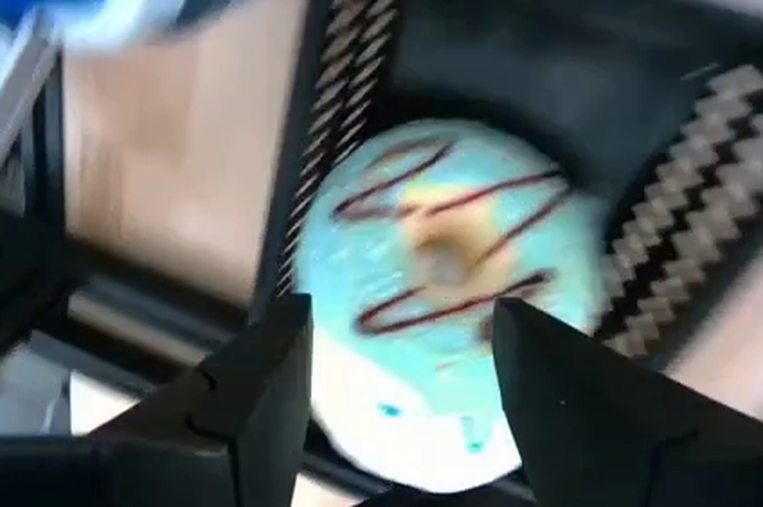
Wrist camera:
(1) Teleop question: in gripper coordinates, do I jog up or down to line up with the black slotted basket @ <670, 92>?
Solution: up
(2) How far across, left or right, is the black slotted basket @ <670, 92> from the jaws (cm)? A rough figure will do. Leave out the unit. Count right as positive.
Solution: +8
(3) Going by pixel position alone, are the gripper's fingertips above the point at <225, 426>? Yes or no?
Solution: yes
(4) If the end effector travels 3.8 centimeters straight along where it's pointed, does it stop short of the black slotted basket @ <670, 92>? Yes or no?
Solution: yes
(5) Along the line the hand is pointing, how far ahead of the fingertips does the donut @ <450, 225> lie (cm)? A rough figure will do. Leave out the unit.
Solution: 4
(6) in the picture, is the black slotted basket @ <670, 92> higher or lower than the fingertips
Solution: higher
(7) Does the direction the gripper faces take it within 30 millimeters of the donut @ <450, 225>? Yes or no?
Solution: yes
